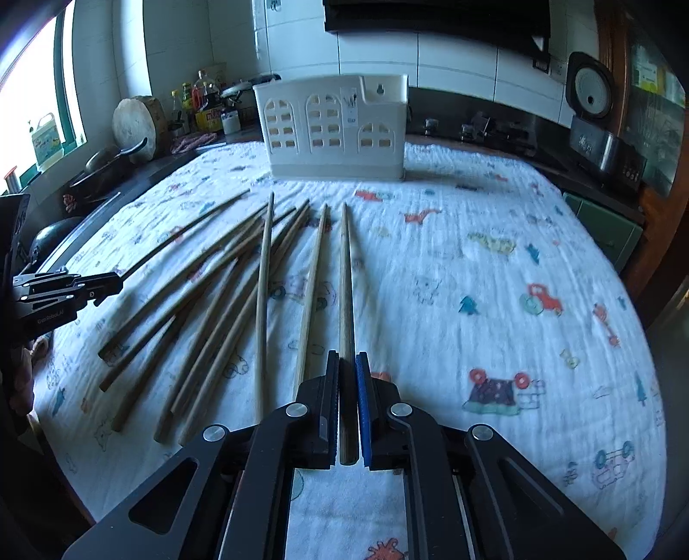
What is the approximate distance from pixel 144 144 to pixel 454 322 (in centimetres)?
96.4

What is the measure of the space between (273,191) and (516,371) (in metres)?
0.314

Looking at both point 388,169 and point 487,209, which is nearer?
point 487,209

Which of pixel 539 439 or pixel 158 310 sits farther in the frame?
pixel 158 310

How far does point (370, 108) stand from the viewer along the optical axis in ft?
0.817

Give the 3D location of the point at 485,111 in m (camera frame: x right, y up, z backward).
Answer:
(0.580, 0.741, -0.775)

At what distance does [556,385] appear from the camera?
0.394 ft

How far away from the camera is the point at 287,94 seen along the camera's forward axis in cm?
24.9

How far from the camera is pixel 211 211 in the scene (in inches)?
11.11

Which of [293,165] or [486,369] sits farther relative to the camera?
[293,165]

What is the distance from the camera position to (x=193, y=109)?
0.735 m

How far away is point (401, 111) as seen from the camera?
0.819 ft

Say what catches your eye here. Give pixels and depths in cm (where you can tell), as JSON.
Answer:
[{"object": "rice cooker", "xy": [590, 99]}, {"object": "holder", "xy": [336, 129], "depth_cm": 27.5}]

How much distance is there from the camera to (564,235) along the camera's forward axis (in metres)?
0.234

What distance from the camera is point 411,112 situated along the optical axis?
69.5 centimetres

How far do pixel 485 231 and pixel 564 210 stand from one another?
0.708 feet

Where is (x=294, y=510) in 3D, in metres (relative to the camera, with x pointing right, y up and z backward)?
(-0.023, -0.100, -0.091)

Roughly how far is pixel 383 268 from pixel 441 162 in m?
0.297
